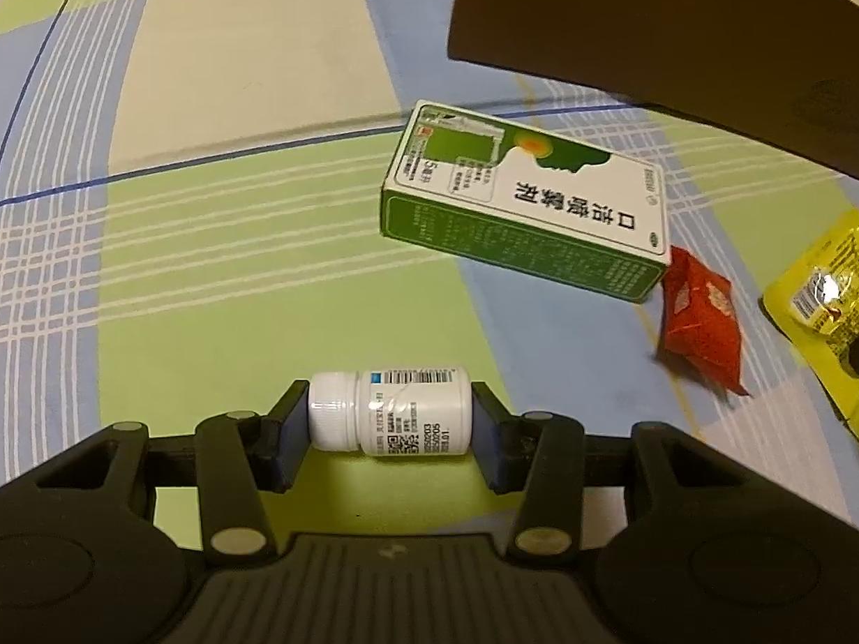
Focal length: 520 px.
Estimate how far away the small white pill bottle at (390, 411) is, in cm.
15.0
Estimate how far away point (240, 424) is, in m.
0.105
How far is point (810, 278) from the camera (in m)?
0.189
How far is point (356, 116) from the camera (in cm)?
24.5
